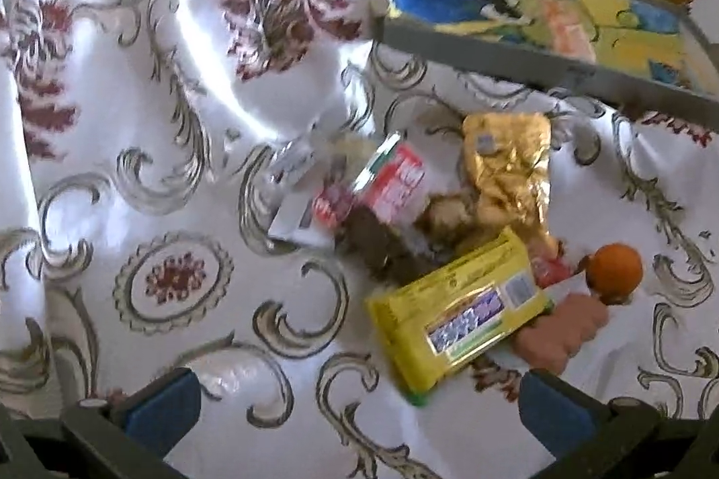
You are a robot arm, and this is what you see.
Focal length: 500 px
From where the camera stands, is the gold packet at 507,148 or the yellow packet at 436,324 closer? the yellow packet
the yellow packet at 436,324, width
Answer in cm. 4.9 cm
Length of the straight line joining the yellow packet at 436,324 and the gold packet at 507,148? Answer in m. 0.143 m
